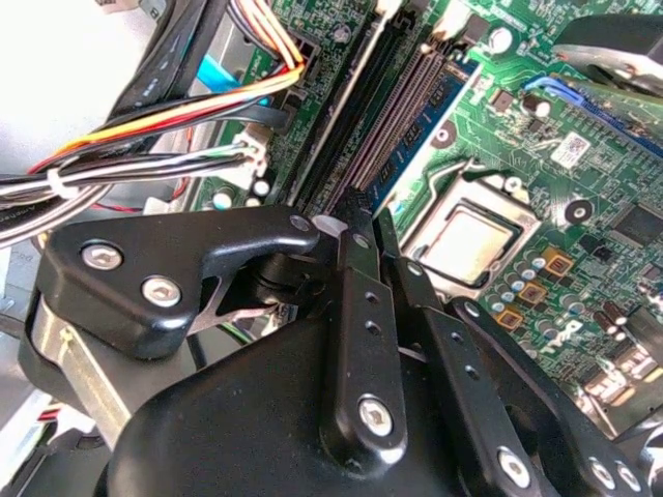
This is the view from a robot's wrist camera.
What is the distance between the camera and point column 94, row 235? 7.7 cm
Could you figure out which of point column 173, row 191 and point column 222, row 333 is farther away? Point column 222, row 333
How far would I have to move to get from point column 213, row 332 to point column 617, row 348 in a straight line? 22.7 cm
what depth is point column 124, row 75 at 17.2 cm
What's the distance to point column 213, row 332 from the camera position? 23.7 cm
